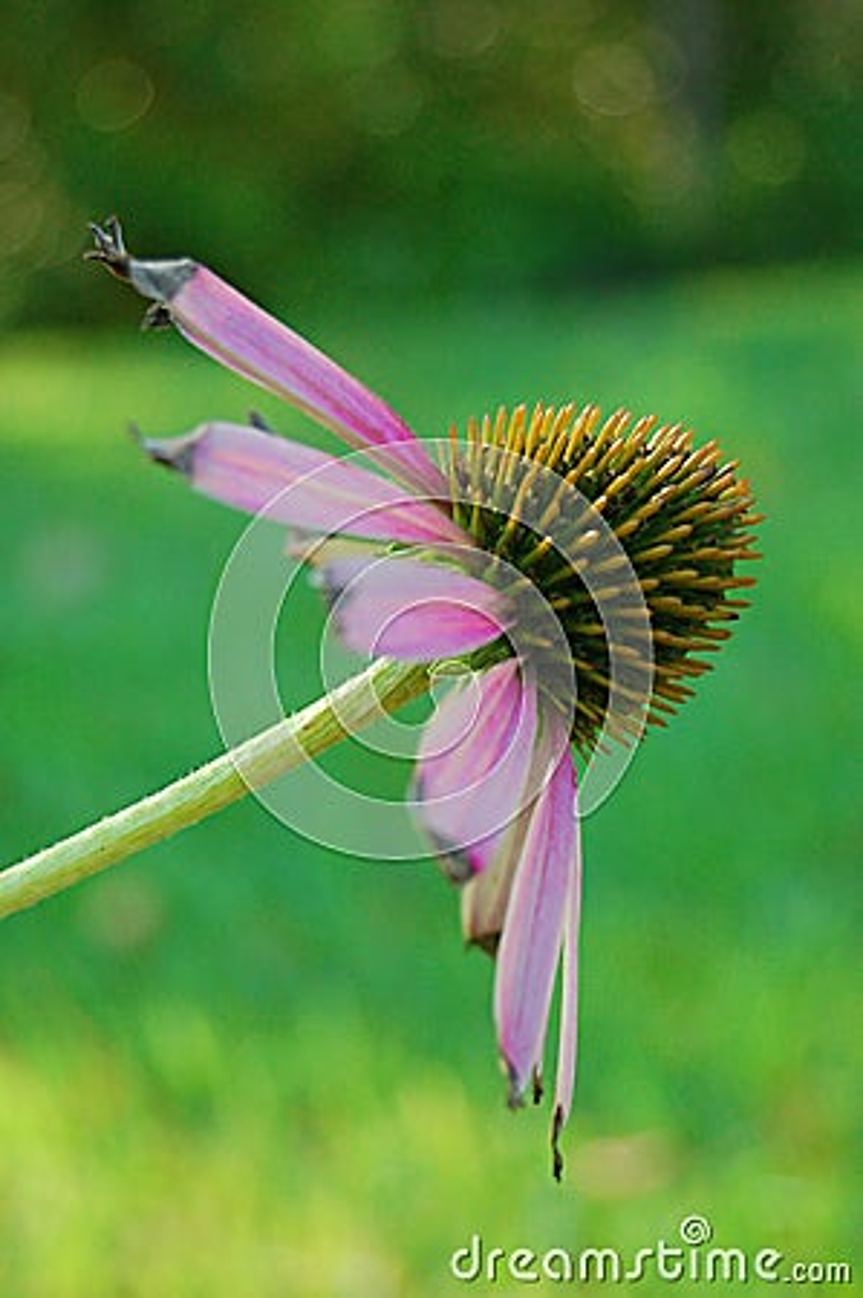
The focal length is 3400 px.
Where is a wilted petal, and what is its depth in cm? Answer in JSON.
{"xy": [535, 915], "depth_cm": 29.1}
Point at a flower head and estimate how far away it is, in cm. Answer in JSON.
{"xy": [483, 595], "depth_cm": 29.5}
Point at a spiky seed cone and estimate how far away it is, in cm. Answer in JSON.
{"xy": [647, 523], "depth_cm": 35.2}
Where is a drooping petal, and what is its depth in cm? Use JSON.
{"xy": [567, 1005], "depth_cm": 30.9}
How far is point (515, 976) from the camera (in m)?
0.289
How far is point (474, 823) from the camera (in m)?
0.280
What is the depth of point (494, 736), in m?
0.287
